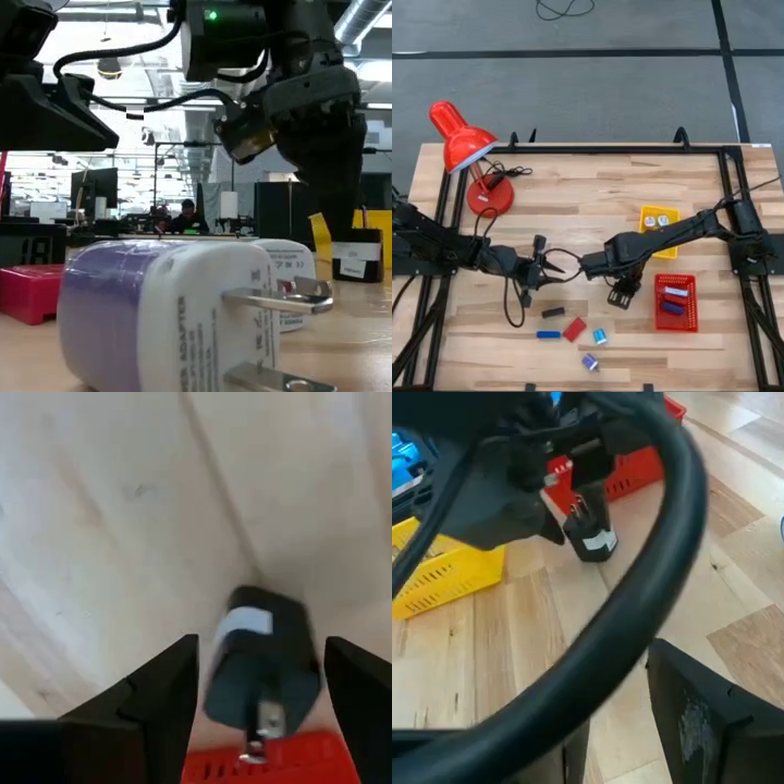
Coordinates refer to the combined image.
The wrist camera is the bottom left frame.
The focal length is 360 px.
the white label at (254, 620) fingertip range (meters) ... 0.010
